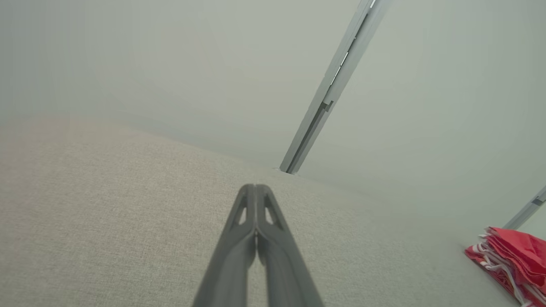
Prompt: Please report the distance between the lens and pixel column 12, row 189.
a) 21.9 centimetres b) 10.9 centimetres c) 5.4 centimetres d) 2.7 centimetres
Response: a) 21.9 centimetres

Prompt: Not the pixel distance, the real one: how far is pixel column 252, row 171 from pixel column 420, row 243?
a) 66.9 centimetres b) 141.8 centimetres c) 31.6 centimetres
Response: c) 31.6 centimetres

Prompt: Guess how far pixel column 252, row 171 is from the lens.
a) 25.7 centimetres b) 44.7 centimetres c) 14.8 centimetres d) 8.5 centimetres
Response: b) 44.7 centimetres

